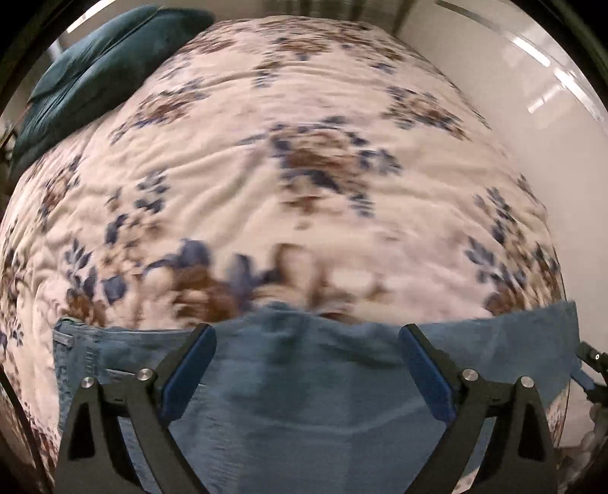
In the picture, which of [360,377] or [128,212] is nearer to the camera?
[360,377]

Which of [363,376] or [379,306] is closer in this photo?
[363,376]

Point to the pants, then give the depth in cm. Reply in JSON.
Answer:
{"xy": [304, 380], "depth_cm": 18.8}

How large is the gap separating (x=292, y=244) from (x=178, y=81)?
1.704 ft

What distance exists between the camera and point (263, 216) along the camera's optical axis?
0.874 ft

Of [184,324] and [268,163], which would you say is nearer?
[184,324]

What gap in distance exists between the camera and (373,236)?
26.2 centimetres

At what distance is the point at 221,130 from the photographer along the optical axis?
317mm

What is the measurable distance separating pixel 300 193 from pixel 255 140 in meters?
0.123

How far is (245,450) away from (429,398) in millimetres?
181

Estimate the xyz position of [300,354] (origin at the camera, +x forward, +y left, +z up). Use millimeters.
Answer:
(194, 5, -85)

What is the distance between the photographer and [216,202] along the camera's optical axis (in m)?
0.271

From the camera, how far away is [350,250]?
0.253 metres

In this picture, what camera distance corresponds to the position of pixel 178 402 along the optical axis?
0.216 feet

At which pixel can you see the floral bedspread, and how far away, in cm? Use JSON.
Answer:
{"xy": [266, 171], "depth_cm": 29.0}

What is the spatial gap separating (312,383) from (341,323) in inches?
2.40

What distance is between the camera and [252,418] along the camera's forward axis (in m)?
0.171

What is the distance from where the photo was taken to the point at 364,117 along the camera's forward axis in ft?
1.146

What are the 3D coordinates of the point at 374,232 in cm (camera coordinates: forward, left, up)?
(26.4, -8.0, 3.0)
